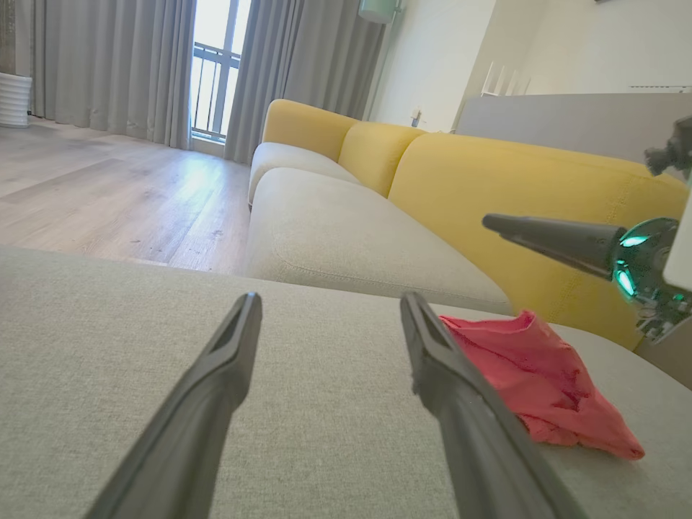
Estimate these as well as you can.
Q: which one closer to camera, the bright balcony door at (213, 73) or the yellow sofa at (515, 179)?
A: The yellow sofa sits closer.
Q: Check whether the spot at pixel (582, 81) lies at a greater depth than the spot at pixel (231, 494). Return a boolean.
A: true
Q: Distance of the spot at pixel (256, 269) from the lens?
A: It's roughly 70 centimetres from the lens.
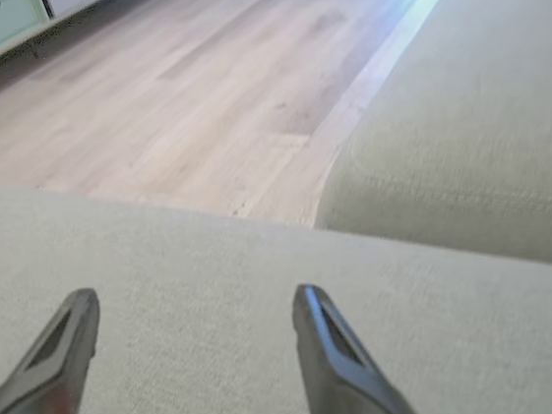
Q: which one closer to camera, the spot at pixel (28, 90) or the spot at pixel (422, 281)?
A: The spot at pixel (422, 281) sits closer.
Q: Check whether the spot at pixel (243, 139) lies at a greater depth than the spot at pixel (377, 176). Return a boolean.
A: true
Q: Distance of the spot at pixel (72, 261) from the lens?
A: It's roughly 38 centimetres from the lens.
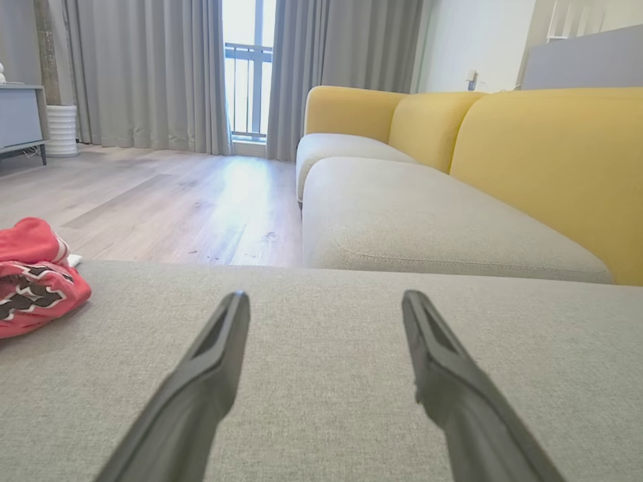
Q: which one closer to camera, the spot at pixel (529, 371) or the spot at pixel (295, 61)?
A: The spot at pixel (529, 371) sits closer.
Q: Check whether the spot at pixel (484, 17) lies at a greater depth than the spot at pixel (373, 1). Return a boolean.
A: false
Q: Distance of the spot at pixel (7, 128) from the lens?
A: It's roughly 224 centimetres from the lens.
